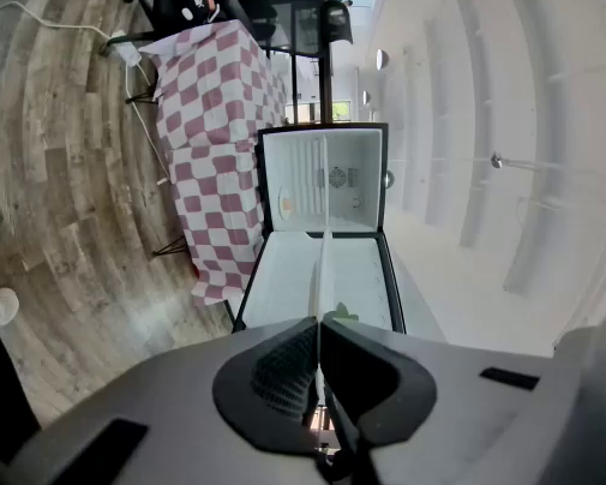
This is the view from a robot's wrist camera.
Could you estimate how far point 219,306 is from the camera?
A. 2.39 m B. 1.56 m C. 1.02 m D. 0.67 m
B
How far does the camera sit from point 253,153?
A. 0.61 m B. 0.34 m
A
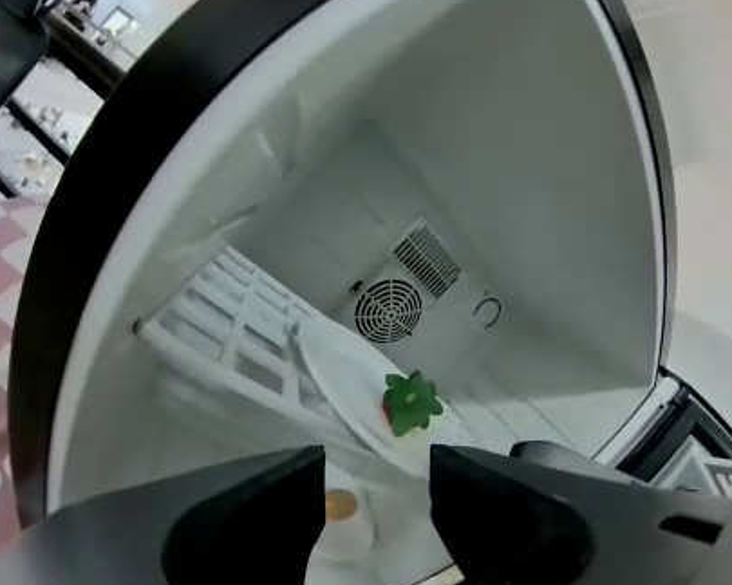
Could you estimate how far point 626,320 is from the camera?
A. 0.08 m B. 0.16 m
B
How far does the camera sit from point 197,446?
A. 0.15 m B. 0.25 m
B
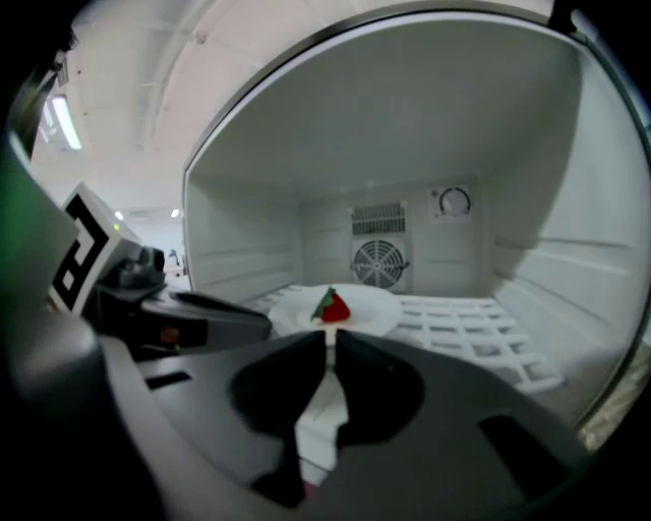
Could you estimate how far point 372,254 is from the camera?
A. 0.24 m B. 0.36 m
A
How far does the camera sit from point 223,145?
A. 0.23 m B. 0.07 m C. 0.11 m D. 0.15 m
C
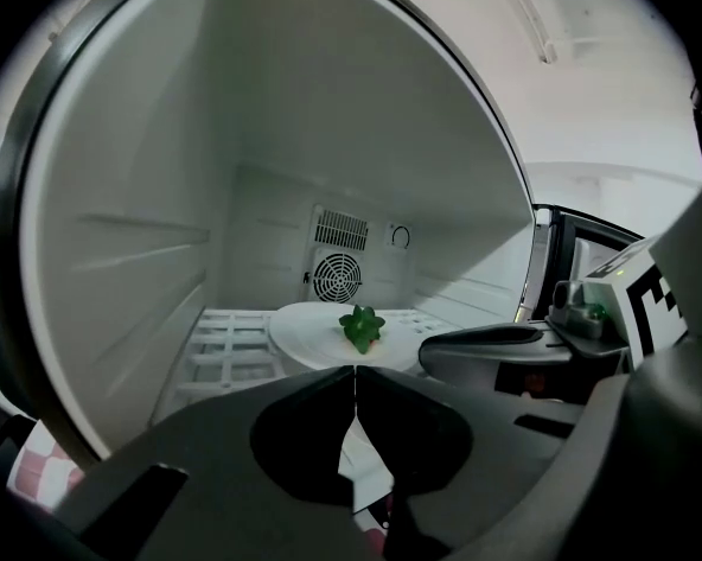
Could you estimate how far point 479,285 is from the camera?
A. 0.82 m B. 0.55 m C. 0.24 m D. 0.36 m
C
How far does the camera sit from point 382,254?
A. 0.58 m B. 1.07 m C. 0.31 m D. 1.97 m
C
